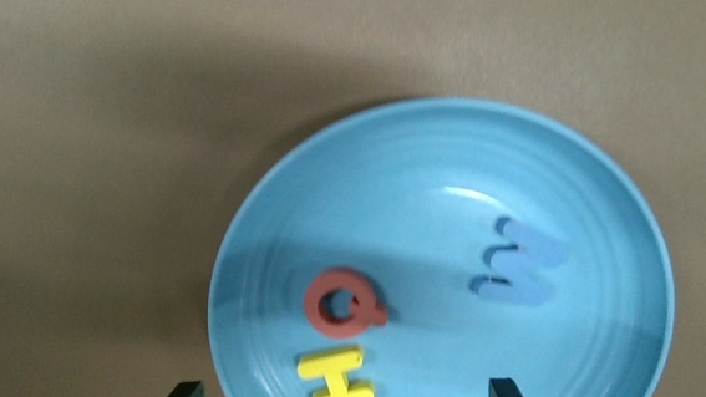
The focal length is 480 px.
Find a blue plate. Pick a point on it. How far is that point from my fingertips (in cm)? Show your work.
Where the fingertips would meet: at (348, 386), depth ≈ 16.4 cm
Blue plate: at (589, 335), depth ≈ 22.4 cm
Ahead = object depth - fingertip depth = 22.4 - 16.4 = 6.0 cm
Right of the fingertips ≈ 10.9 cm
Down from the fingertips ≈ -0.2 cm
Distance = √(ahead² + right² + down²) = √(6.0² + 10.9² + (-0.2)²) = 12.4 cm
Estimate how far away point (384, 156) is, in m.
0.203
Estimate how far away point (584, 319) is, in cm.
22.3
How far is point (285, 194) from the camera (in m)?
0.198
